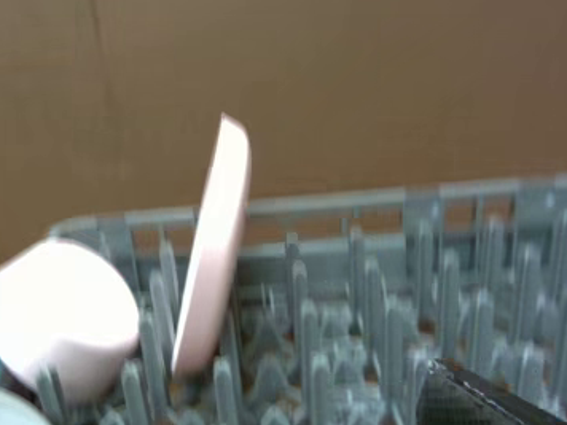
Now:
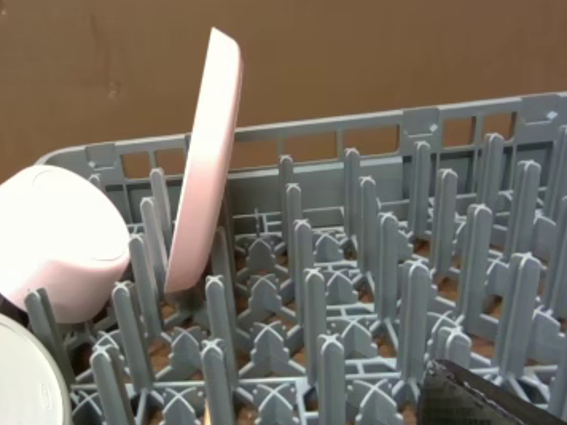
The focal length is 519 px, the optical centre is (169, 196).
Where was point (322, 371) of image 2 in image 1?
out of view
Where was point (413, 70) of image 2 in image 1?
[414, 153]
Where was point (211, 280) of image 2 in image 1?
[220, 367]
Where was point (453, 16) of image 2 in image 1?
[451, 104]
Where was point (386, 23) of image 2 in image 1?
[387, 108]
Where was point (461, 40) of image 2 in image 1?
[459, 126]
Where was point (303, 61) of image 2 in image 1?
[308, 141]
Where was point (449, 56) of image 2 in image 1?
[449, 140]
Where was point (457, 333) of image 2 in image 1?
out of view
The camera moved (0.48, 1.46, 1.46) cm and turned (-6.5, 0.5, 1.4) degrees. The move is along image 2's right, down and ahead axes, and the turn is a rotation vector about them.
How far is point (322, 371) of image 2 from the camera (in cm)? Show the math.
In image 1: out of view, so can't triangulate
Depth by eye: about 23.1 cm
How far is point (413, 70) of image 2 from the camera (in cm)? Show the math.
In image 1: (414, 153)
Lens distortion: small
Without the rotation = (414, 153) rotated by (6.5, -0.5, -1.4) degrees = (411, 87)
Shift in y = 87 - 70 = 17 px
Pixels from centre = 87 - 196 = -109 px
Depth = (focal length * move down - pixels from centre * move ahead) / shift = (519 * 1.46 - (-109) * 1.46) / 17 = (757.74 - (-159.14)) / 17 = 916.88 / 17 = 53.9 cm
